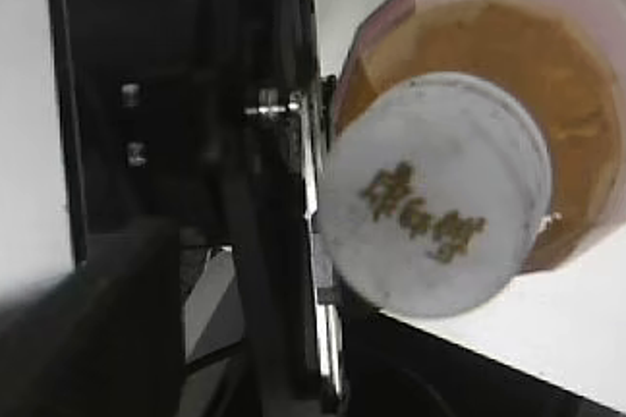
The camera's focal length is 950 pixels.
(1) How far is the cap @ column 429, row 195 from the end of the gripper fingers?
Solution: 16 mm
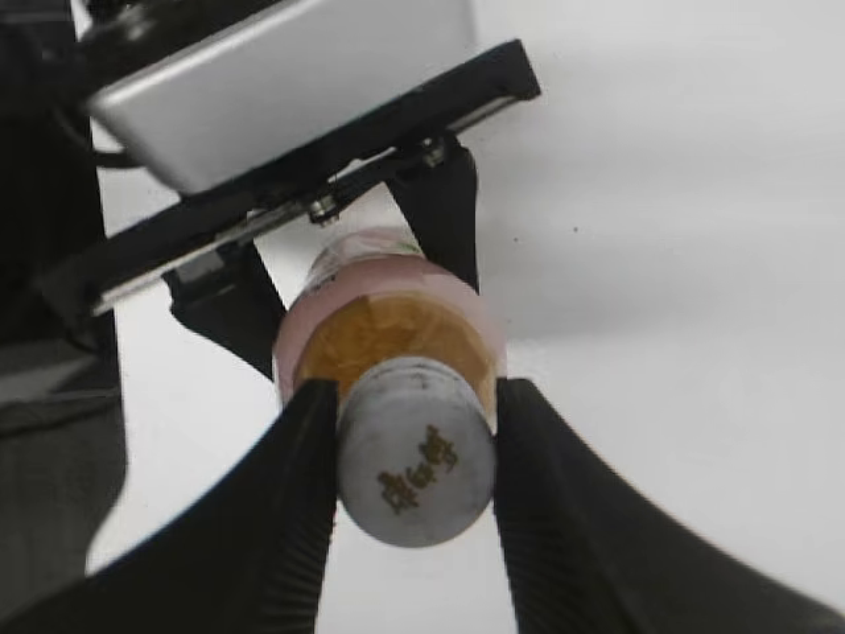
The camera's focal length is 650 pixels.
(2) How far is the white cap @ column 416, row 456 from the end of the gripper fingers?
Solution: 20 mm
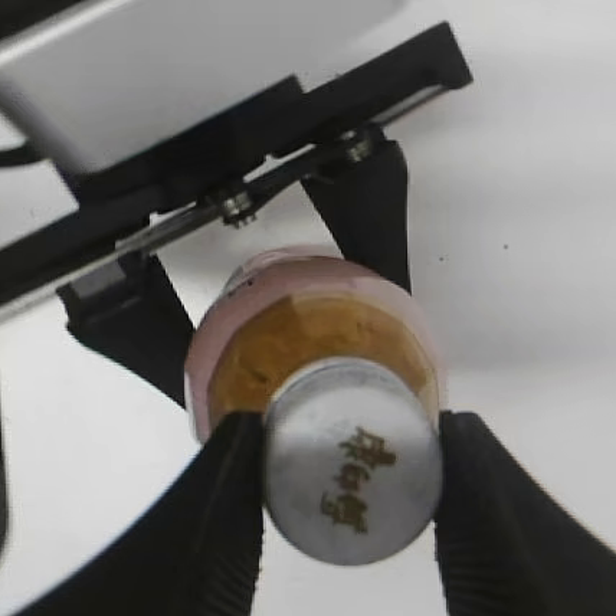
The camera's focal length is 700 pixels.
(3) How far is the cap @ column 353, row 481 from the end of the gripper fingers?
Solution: 25 mm
